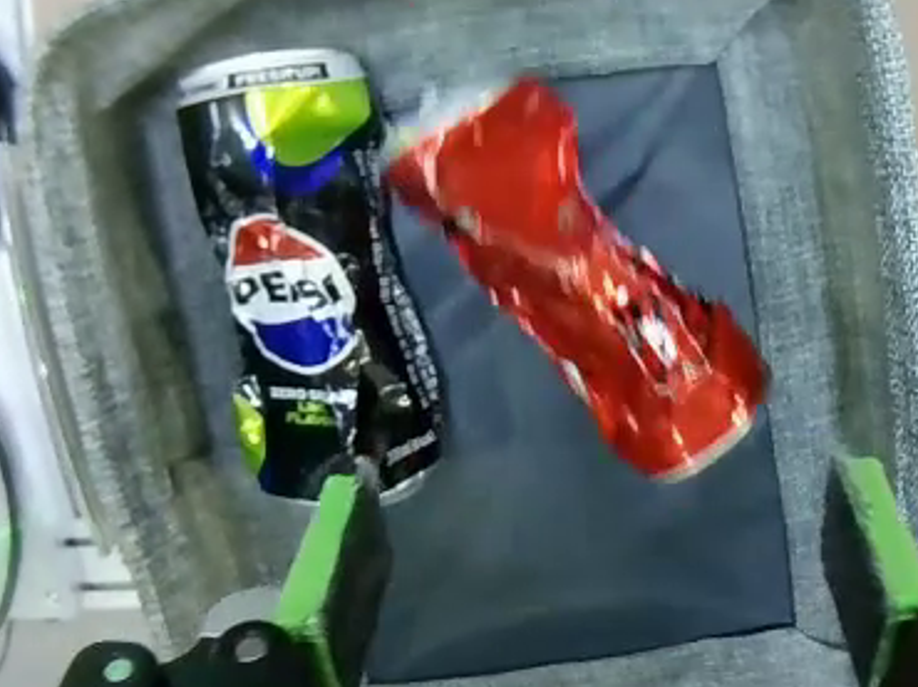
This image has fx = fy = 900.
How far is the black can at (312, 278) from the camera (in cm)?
25.7
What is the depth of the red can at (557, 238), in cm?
25.7
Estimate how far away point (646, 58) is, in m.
0.272
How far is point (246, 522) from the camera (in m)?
0.281
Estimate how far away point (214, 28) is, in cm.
24.0
